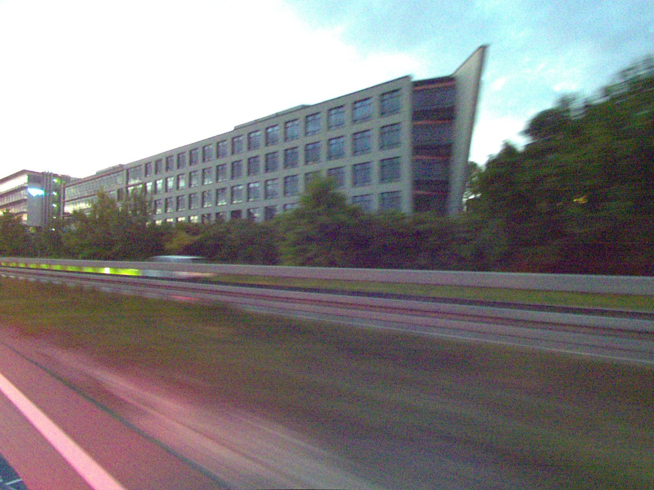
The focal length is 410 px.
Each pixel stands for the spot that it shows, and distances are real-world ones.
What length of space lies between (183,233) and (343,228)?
25326mm

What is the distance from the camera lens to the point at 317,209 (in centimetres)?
3202

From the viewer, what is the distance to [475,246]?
27930 millimetres

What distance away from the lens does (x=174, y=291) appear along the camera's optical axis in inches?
359

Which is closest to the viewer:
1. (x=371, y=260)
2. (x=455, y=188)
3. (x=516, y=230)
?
(x=516, y=230)

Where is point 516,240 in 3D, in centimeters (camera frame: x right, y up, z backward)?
(1260, 27, -2804)

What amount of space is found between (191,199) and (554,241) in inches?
2039

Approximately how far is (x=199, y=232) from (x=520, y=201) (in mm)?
35199

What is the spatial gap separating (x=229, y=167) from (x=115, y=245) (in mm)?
18314

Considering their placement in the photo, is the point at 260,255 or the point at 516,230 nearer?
the point at 516,230

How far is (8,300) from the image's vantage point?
11421 mm

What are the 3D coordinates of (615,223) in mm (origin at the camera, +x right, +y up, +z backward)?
(14423, 1067, -21318)

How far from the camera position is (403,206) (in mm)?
40977

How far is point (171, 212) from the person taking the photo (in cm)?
6603

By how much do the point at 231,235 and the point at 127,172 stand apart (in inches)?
1936

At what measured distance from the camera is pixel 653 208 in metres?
19.1

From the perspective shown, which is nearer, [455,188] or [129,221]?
[455,188]

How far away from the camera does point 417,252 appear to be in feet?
101

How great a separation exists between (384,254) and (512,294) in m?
26.1

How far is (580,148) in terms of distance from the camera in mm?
22436

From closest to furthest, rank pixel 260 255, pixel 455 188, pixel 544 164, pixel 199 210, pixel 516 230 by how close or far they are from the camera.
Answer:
pixel 544 164, pixel 516 230, pixel 260 255, pixel 455 188, pixel 199 210

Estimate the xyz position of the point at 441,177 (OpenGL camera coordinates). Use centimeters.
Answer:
(1138, 660, -4136)
